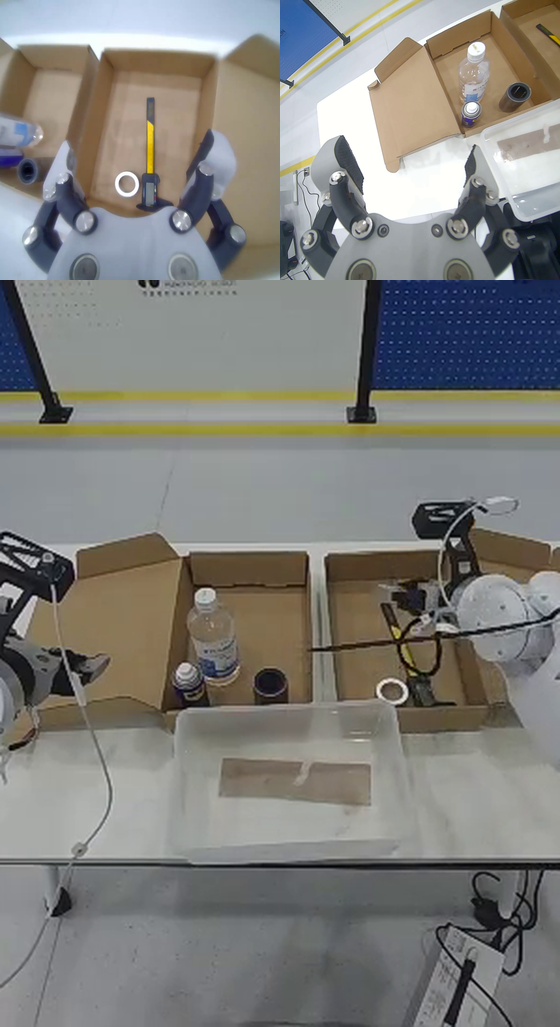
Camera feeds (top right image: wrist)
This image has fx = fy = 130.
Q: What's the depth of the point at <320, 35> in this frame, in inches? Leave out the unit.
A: 67.8
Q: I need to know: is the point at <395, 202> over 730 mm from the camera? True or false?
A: False
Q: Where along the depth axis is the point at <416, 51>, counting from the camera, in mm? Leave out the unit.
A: 408
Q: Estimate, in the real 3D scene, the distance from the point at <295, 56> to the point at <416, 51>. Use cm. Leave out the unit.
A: 275.4
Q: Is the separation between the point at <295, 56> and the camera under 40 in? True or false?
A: False
